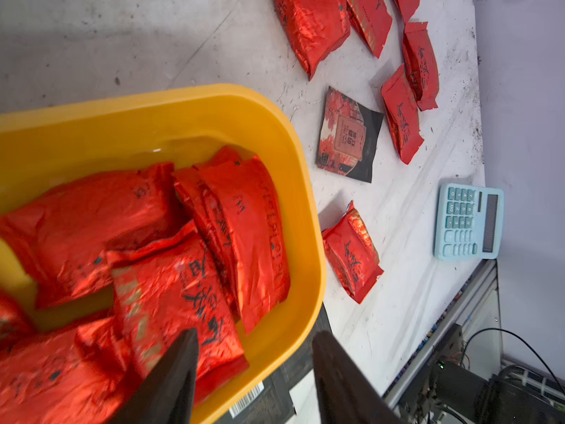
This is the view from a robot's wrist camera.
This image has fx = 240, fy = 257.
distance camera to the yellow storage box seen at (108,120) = 3.9 inches.
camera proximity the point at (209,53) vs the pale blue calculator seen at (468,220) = The point at (209,53).
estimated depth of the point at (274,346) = 6.6 inches.
